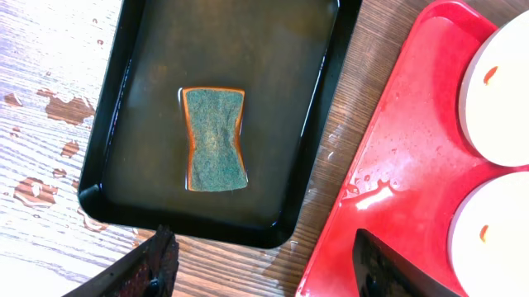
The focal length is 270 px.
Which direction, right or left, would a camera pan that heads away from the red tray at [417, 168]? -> left
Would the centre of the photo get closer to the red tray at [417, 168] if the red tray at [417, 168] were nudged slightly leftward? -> yes
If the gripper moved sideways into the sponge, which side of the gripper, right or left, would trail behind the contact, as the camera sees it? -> right
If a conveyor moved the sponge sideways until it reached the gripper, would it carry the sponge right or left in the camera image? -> right
